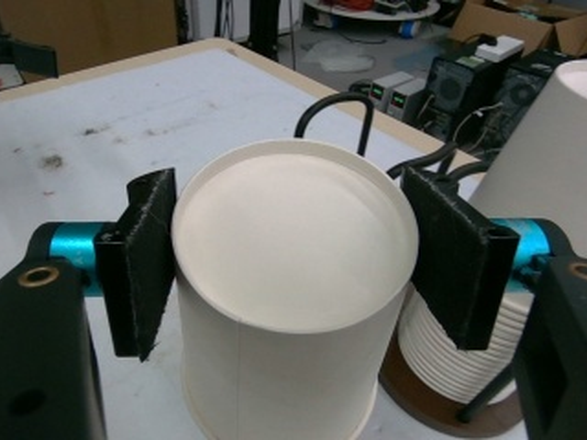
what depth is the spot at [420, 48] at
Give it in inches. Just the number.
103.7

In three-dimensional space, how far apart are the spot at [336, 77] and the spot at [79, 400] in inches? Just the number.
91.4

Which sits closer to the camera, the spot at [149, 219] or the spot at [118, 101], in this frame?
spot at [149, 219]

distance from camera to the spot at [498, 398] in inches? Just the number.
9.6

